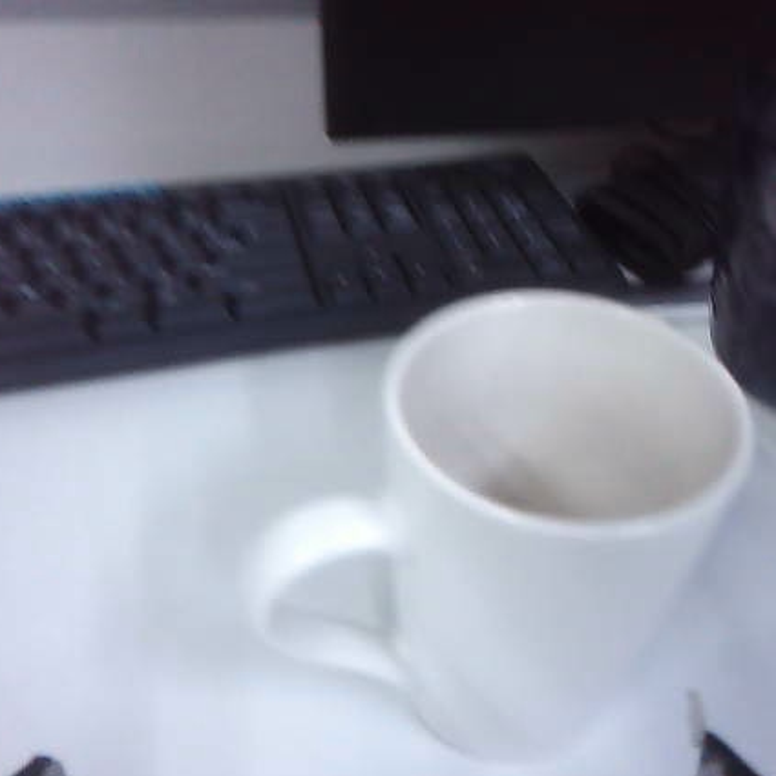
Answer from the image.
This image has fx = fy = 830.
Query: Roughly how long would you say the white cup is? Report lengths in inches. Tell me briefly.
Result: close to 5 in
Query: How far away from the viewer does the black keyboard sit? Report lengths in inches. Answer in a sentence.
Result: The camera is 15 in from the black keyboard.
Query: Across, is the white cup bigger than 2 in? Answer yes or no.
Result: Yes.
Query: What's the camera depth reading for the white cup? Report lengths in inches. Tell me briefly.
Result: Estimated at 6 in.
